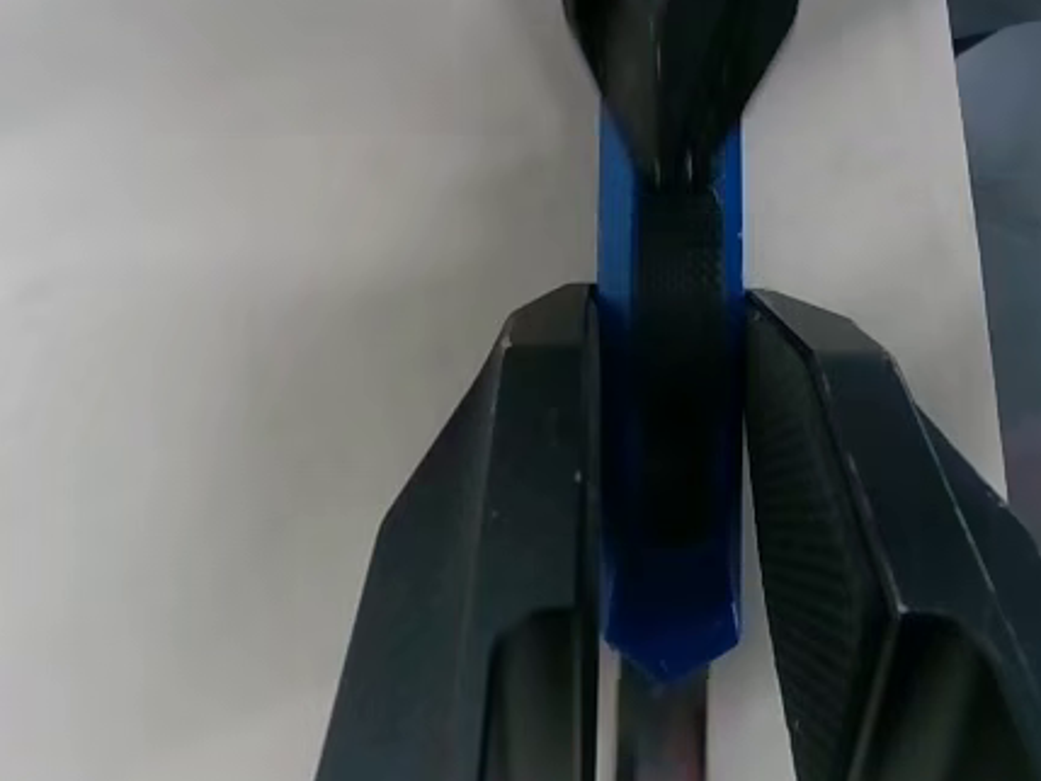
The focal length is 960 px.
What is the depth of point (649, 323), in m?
0.091
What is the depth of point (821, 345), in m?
0.082
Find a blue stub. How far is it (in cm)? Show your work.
Location: (670, 246)
Opposite edges: (669, 192), (669, 680)
Size in the image = 680 - 192 = 488 px
Actual size ≈ 4.6 cm
Distance from the camera = focal length · actual size / size in the image = 960 · 4.6 / 488 = 9.0 cm
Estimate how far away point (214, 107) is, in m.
0.110
